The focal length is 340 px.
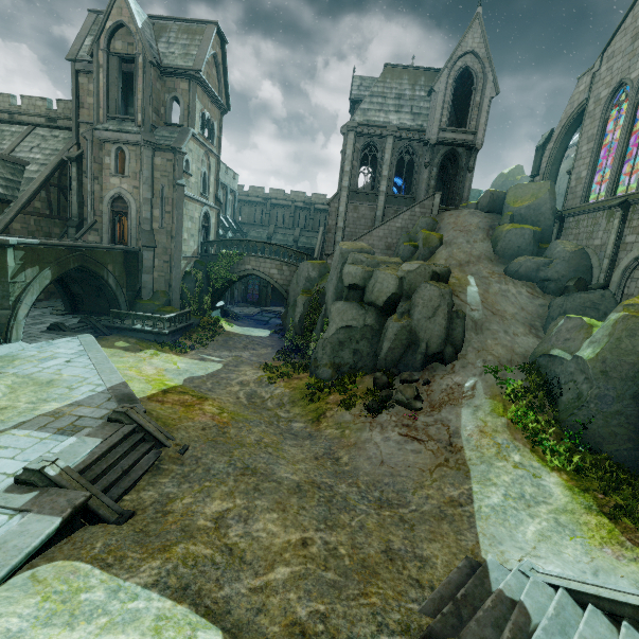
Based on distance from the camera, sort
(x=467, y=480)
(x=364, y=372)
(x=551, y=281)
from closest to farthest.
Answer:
(x=467, y=480), (x=364, y=372), (x=551, y=281)

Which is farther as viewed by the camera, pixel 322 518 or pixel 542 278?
pixel 542 278

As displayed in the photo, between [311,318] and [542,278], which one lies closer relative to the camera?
[542,278]

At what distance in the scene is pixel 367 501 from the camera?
10240mm

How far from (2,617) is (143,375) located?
12800 mm

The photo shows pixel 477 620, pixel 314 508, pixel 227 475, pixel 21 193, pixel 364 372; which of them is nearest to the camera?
pixel 477 620

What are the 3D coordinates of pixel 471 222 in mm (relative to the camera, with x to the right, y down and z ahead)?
(11066, -7104, 24634)

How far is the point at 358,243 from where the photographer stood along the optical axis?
23.2 meters

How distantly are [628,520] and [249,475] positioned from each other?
1053cm

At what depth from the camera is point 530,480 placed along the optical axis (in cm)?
1057

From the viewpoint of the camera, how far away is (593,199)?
75.0 ft

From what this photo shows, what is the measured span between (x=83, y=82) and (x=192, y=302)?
1809cm

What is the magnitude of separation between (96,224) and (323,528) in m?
26.6

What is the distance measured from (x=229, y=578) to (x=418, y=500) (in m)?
5.88

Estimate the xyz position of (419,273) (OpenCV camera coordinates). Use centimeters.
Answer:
(495, -226, 1678)

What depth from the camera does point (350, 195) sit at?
1204 inches

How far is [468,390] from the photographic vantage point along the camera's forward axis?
563 inches

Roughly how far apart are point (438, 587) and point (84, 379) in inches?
542

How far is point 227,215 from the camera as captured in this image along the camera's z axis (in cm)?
4174

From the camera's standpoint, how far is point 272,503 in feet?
29.8

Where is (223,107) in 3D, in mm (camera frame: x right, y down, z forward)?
(-8472, -18652, 30139)

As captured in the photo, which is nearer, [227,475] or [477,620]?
[477,620]

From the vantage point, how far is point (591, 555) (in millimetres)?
8200
